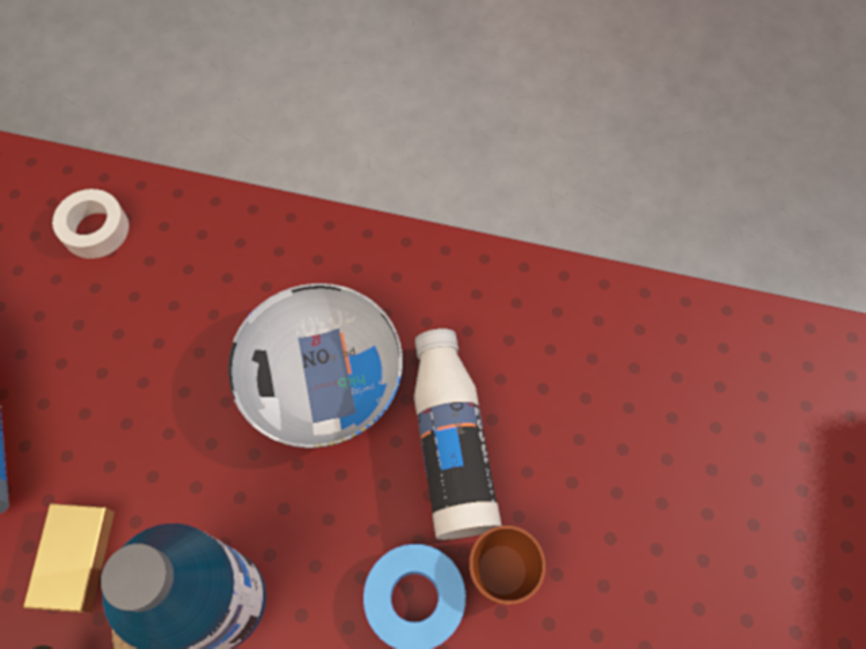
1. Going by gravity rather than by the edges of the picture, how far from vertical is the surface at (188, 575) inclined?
31°
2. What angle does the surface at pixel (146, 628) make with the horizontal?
59°
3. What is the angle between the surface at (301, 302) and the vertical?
30°
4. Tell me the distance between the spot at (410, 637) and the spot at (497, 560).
8 centimeters
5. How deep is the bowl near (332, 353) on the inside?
4 centimeters
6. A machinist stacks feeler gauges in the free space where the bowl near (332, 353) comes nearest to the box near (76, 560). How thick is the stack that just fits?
11 centimeters
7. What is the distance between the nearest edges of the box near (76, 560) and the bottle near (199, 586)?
5 centimeters
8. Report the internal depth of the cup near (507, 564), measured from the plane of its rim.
4 centimeters
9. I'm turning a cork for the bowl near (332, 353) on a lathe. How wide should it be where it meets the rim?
12 centimeters
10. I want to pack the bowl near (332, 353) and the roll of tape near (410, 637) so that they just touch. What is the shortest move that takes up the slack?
8 centimeters
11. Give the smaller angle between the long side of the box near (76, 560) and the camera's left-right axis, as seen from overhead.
86°
